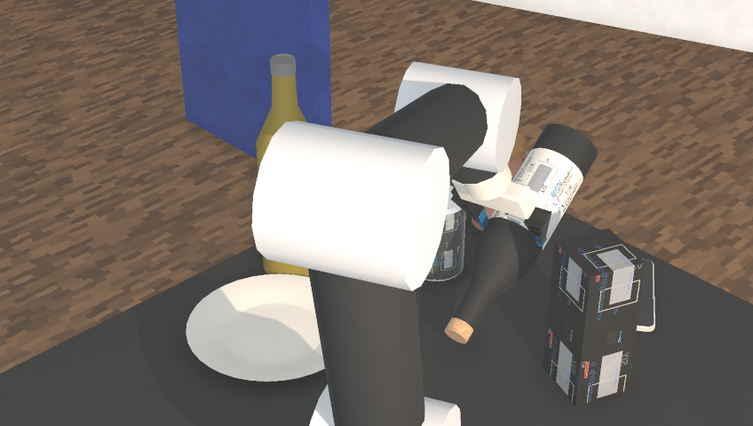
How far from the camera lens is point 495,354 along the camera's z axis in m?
1.459

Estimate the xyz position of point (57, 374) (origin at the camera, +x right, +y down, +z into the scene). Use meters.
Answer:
(-0.376, 0.191, 1.426)

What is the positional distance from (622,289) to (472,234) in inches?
15.44

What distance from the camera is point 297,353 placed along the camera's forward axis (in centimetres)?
145.3

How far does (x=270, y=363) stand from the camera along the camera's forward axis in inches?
56.61

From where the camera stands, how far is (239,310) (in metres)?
1.523

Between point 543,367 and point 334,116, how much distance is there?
227.1 centimetres

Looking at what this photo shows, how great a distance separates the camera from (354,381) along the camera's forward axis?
96.4cm

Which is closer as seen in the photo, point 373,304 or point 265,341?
point 373,304

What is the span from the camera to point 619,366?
4.513 ft

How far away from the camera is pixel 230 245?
3.054m

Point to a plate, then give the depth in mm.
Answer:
[258, 329], 1492 mm

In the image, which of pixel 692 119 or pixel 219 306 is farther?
pixel 692 119

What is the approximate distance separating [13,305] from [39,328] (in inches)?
4.68

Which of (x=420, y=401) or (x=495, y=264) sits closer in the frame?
(x=420, y=401)

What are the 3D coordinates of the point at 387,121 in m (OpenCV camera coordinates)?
(0.009, -0.077, 1.015)

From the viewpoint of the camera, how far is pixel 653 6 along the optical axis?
13.416ft

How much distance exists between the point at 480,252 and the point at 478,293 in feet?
0.166
